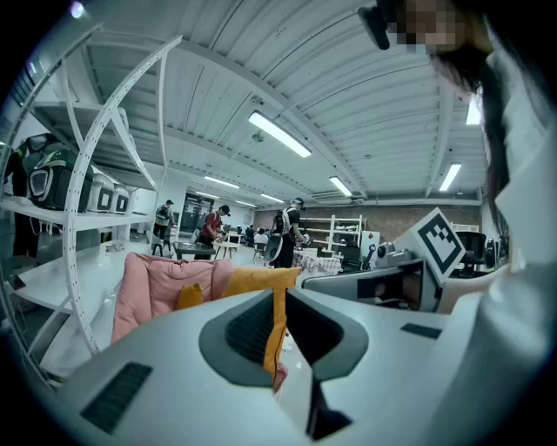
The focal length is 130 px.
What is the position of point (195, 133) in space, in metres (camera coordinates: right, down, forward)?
(-1.845, -1.985, 2.264)

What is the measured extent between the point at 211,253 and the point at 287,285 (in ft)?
6.192

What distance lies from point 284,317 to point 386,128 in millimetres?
2701

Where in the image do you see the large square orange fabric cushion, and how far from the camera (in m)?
(253, 281), 0.515 m

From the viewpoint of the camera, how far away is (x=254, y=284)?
505 millimetres

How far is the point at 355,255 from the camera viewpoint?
3539mm

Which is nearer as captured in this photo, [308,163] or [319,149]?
[319,149]

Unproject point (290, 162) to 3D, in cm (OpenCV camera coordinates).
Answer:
(28.4, -158.8, 320.6)

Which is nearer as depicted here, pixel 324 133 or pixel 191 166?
pixel 324 133

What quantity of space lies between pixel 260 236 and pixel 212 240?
2.154 meters

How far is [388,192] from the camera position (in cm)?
351.8

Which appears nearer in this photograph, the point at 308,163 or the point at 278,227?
the point at 278,227

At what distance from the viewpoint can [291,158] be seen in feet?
9.831

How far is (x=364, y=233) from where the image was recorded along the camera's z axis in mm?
3619

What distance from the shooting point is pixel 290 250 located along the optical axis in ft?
6.941

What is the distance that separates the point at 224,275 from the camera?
0.728 meters

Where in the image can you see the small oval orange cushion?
[189, 297]

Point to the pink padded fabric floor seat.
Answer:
(149, 288)

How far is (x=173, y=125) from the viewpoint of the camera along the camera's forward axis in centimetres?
189.9

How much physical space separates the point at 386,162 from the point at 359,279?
3437 millimetres
